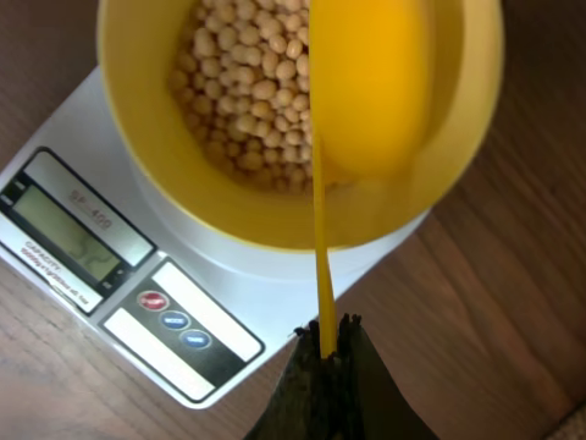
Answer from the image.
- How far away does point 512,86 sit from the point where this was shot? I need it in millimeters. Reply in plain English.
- Point 512,86 lies at roughly 198mm from the camera.
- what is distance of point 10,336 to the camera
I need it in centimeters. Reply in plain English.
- Point 10,336 is at a depth of 22.5cm.
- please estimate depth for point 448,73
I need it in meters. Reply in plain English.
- The z-distance from the camera to point 448,73 is 0.125m.
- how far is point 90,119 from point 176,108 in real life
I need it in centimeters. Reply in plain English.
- Between point 176,108 and point 90,119, the distance is 5.4cm.
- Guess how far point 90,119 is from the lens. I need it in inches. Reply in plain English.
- The z-distance from the camera to point 90,119 is 7.0in.
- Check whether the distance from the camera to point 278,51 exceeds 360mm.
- No.
